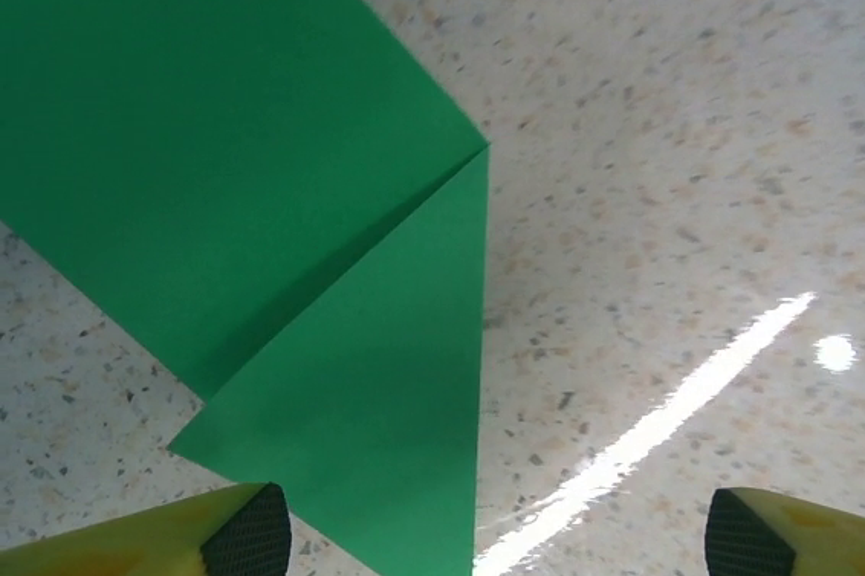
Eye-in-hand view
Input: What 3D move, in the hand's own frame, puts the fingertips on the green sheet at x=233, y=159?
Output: Left: 6.4cm, then up: 3.8cm, then forward: 7.2cm
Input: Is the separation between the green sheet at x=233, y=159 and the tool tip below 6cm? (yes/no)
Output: No
